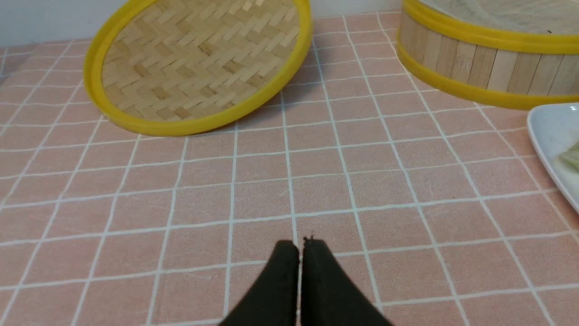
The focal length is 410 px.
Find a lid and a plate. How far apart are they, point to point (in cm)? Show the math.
Lid: at (199, 64), depth ≈ 40.3 cm
Plate: at (550, 131), depth ≈ 35.8 cm
Offset across the image ≈ 32.4 cm
Depth offset = 40.3 - 35.8 = 4.5 cm
Total distance = √(offset across the image² + depth offset²) = √(32.4² + 4.5²) = 32.7 cm
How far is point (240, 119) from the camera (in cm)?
40.0
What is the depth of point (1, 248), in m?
0.284
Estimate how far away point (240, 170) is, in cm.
34.6
